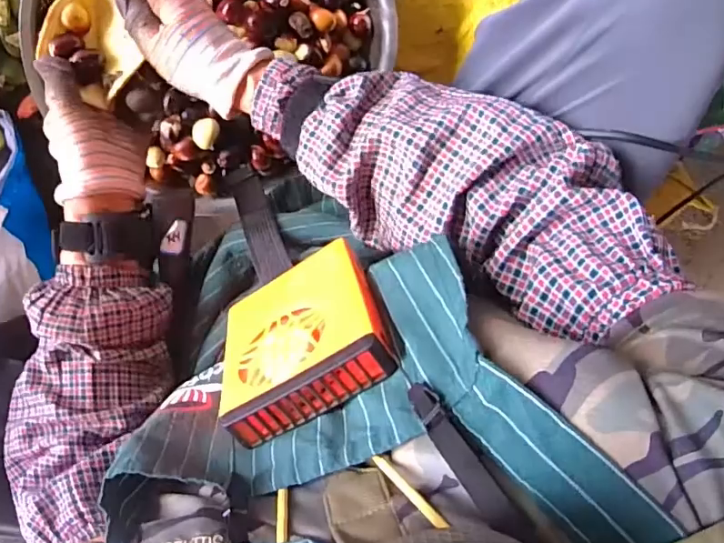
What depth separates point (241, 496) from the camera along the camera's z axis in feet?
0.734

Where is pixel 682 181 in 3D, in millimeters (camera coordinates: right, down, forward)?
(329, -74, 490)

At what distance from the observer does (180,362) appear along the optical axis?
402 millimetres

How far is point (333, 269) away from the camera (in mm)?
308

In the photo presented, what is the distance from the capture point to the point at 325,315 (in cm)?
27.8

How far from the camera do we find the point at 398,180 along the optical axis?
31.9cm

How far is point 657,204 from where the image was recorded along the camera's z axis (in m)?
0.484

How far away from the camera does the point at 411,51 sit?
0.575 meters

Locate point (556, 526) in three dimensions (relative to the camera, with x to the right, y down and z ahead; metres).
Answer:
(0.069, 0.084, 0.166)

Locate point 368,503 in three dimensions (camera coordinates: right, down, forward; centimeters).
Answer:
(0.7, 9.4, 21.5)

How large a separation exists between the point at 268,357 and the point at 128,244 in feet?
0.498

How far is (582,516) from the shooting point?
0.161 meters

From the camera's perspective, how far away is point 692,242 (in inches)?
27.54
